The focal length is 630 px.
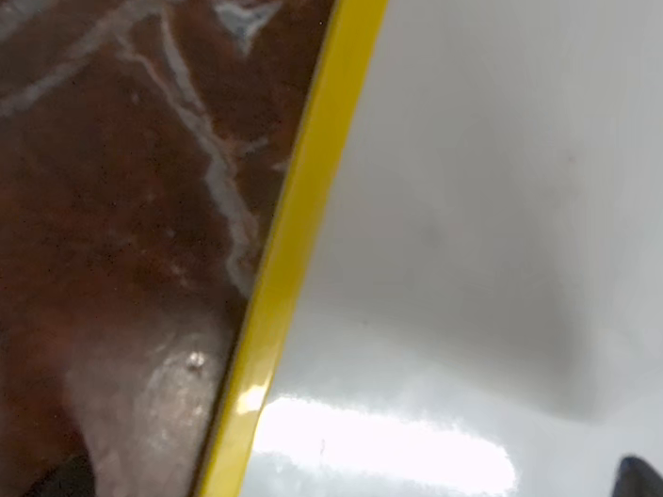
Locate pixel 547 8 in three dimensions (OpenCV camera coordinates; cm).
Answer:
(3.0, -3.1, 8.3)

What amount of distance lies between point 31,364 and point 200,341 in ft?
0.08

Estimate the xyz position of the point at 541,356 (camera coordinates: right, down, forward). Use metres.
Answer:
(0.034, 0.015, 0.107)

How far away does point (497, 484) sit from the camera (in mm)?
117

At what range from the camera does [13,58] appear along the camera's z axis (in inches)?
2.99

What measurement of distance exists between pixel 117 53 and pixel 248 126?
1.9 centimetres

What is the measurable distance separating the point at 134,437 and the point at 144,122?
0.05 meters

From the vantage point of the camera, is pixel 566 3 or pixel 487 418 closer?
pixel 566 3

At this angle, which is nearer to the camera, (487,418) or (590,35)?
(590,35)

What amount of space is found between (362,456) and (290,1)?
0.07 metres

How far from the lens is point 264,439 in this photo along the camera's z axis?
4.11 inches

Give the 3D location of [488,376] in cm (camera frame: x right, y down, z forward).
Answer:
(2.5, 1.8, 10.7)

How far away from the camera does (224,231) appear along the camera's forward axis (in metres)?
0.09

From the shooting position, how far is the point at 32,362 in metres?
0.09

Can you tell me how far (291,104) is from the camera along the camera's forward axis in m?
0.09

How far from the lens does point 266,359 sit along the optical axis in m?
0.10

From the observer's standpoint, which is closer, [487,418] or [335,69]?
[335,69]

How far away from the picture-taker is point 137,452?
0.10m

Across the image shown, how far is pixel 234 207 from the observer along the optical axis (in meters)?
0.09

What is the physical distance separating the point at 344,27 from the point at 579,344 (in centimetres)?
6.3
